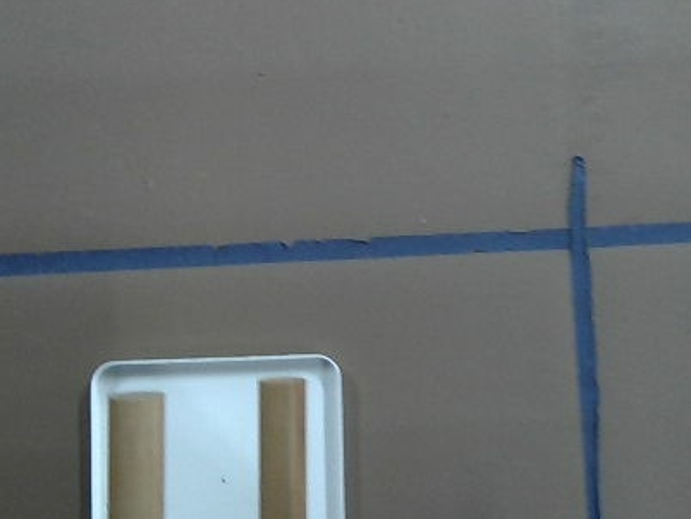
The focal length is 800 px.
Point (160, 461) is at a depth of 34.3 centimeters.
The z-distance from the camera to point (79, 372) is 34.4 centimeters.
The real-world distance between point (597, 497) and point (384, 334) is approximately 12.2 centimeters.
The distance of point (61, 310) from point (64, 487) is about 7.6 centimeters.
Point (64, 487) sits 33.9 centimeters from the camera.
